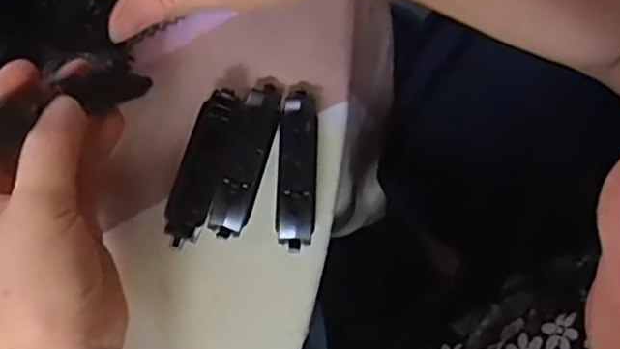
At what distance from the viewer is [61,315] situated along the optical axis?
0.781 ft

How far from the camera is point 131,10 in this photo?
0.289 m

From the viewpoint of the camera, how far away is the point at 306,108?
34.1 cm

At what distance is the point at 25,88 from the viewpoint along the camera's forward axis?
0.282 meters

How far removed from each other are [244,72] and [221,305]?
0.390 feet

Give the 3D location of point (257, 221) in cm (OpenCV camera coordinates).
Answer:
(-2.5, 2.3, 32.3)

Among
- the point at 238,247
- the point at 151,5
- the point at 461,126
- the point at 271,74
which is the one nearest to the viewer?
the point at 151,5

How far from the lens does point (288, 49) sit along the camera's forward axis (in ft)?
1.162

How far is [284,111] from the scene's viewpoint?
0.343 metres

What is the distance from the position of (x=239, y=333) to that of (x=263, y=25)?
6.13 inches

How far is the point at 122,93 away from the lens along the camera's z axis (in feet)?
0.976

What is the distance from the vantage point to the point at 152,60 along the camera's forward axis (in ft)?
1.150

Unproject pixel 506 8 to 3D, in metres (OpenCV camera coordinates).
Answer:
(0.099, -0.084, 0.344)

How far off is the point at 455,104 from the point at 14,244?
38.1cm

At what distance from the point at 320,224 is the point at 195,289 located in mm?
67

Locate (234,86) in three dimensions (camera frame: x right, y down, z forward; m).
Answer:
(-0.039, -0.045, 0.349)

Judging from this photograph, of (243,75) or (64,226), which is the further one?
(243,75)

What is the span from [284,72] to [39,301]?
17.2cm

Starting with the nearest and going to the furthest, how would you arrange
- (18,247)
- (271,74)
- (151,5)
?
1. (18,247)
2. (151,5)
3. (271,74)

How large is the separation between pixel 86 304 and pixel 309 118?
144 millimetres

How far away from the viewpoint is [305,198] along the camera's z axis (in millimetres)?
320

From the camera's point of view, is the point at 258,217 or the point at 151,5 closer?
the point at 151,5

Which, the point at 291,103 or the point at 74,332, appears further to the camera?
the point at 291,103
